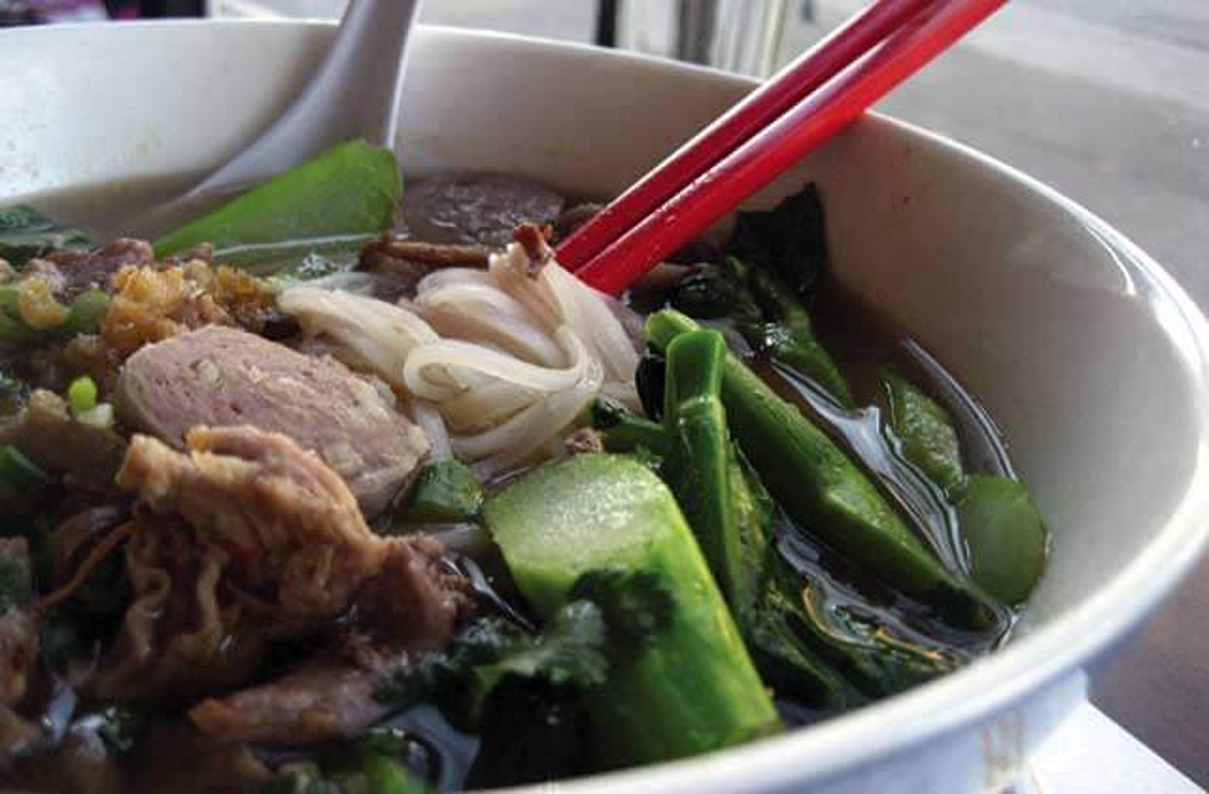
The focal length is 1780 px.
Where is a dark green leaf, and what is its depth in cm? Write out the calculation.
Position in the image: (507, 660)
Opposite edges: (376, 692), (605, 636)
Apparent size = sqrt((605 - 376)^2 + (692 - 636)^2) = 236 px
True size ≈ 3.1 cm
Depth = focal length * true size / apparent size = 1780 * 3.1 / 236 = 23.4 cm
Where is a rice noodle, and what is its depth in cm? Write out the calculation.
Position in the image: (486, 354)
Opposite edges: (282, 309), (633, 373)
Apparent size = sqrt((633 - 282)^2 + (373 - 309)^2) = 357 px
True size ≈ 6.2 cm
Depth = focal length * true size / apparent size = 1780 * 6.2 / 357 = 30.9 cm
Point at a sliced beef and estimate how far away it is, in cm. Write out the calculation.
Position in the image: (259, 564)
Opposite edges: (127, 560), (459, 579)
Apparent size = sqrt((459 - 127)^2 + (579 - 560)^2) = 333 px
True size ≈ 4.4 cm
Depth = focal length * true size / apparent size = 1780 * 4.4 / 333 = 23.5 cm
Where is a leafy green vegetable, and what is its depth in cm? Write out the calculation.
Position in the image: (828, 488)
Opposite edges: (650, 318), (990, 624)
Apparent size = sqrt((990 - 650)^2 + (624 - 318)^2) = 457 px
True size ≈ 7.0 cm
Depth = focal length * true size / apparent size = 1780 * 7.0 / 457 = 27.3 cm
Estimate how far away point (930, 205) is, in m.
0.325
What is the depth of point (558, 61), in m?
0.385
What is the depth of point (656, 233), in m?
0.326
